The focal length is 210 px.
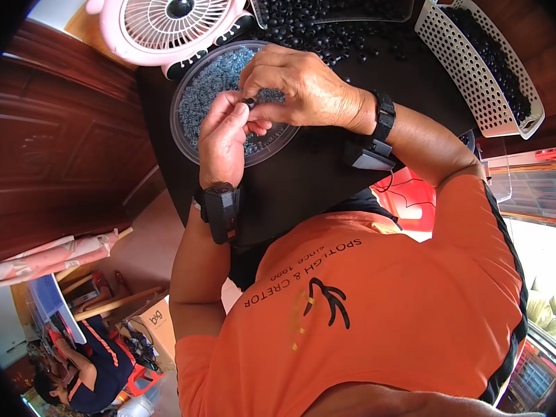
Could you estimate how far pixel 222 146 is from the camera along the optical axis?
214 mm

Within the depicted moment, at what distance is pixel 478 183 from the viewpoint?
0.579 feet

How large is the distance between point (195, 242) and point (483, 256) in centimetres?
32.8

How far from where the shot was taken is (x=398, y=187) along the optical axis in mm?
857

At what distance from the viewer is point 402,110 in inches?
8.45

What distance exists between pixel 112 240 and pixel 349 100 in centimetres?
147.1

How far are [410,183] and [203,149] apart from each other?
94.7 centimetres

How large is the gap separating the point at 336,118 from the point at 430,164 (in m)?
0.149

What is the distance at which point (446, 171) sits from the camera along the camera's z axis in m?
0.225

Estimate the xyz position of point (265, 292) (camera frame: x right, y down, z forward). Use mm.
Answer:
(-16, 107, 258)

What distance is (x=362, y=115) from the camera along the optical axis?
21.0cm

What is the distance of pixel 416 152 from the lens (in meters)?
0.226

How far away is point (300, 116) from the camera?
207 mm

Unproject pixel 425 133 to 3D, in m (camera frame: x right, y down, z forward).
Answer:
(0.186, -0.098, 0.211)

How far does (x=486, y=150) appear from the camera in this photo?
0.448 m

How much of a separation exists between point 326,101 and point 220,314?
33.8cm

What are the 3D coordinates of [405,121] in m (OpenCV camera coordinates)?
(0.156, -0.109, 0.213)

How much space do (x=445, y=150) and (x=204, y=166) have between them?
30.4cm
